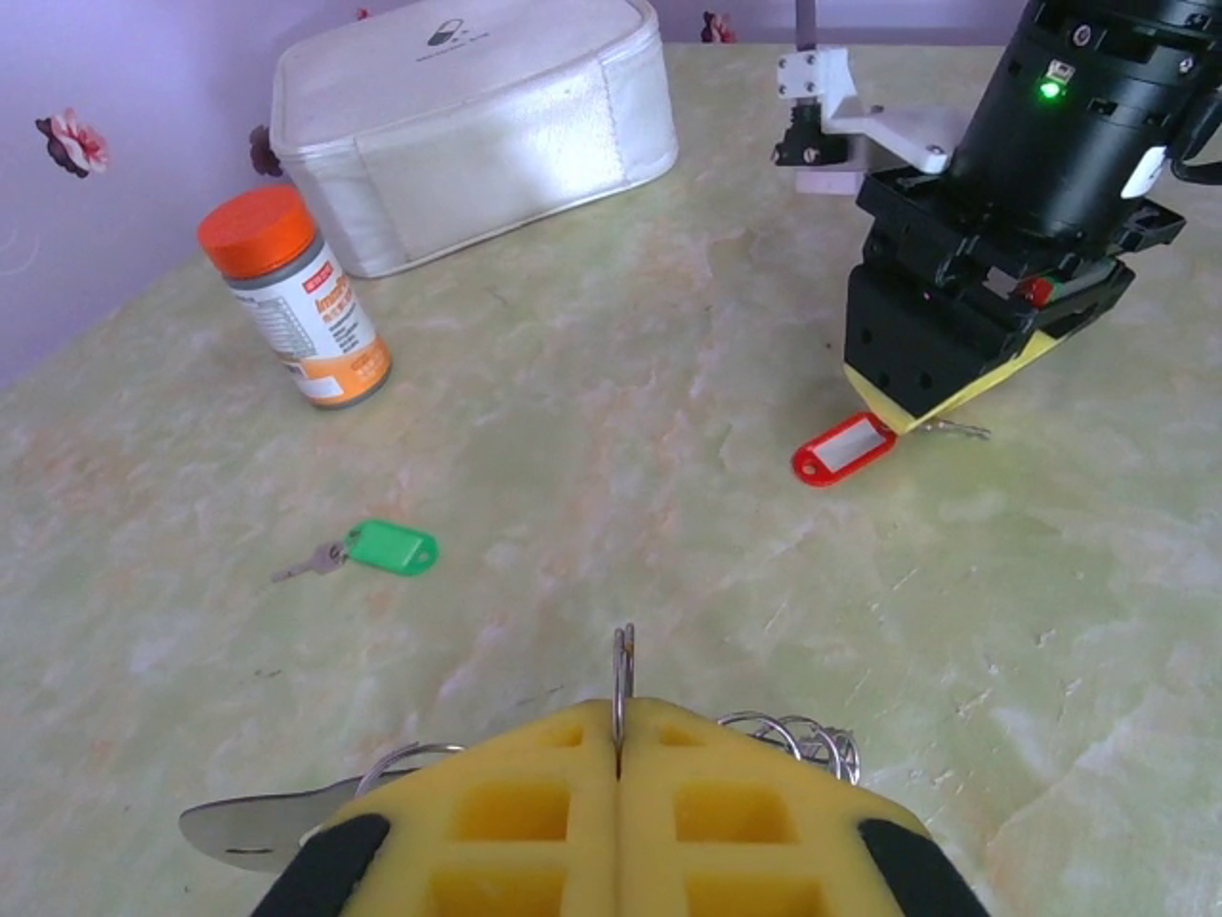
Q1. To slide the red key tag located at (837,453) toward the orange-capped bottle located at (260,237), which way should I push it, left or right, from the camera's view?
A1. Left.

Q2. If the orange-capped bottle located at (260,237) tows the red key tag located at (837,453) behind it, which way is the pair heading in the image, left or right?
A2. Left.

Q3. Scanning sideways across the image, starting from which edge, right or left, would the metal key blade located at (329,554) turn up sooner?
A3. Left.

